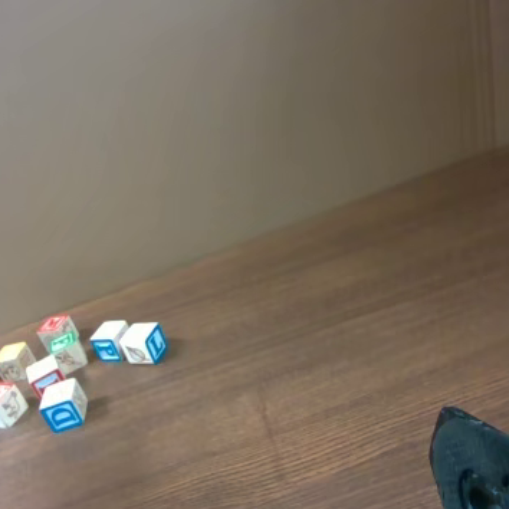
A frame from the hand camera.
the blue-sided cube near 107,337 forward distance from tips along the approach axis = 327 mm.
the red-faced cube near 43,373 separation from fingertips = 396 mm.
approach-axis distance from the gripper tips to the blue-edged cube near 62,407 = 239 mm.
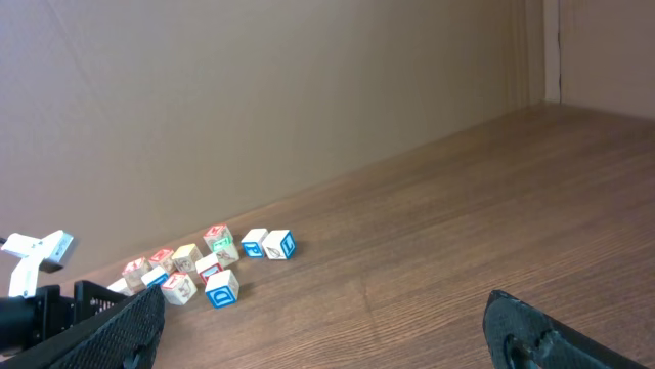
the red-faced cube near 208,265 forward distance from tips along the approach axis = 290 mm.
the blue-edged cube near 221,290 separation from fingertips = 345 mm.
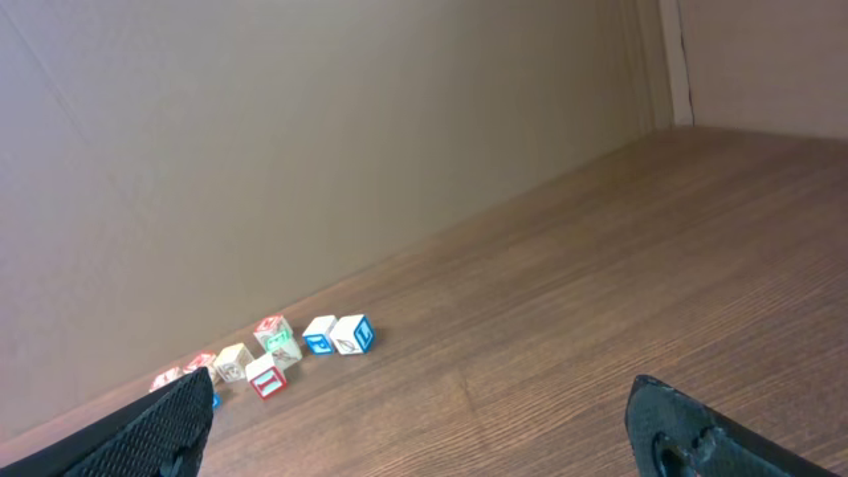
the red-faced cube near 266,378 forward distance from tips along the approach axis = 273 mm.
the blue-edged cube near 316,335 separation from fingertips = 403 mm.
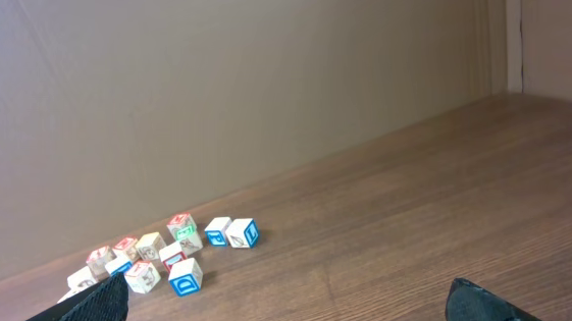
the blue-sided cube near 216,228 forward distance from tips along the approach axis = 327 mm.
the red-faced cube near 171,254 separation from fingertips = 397 mm.
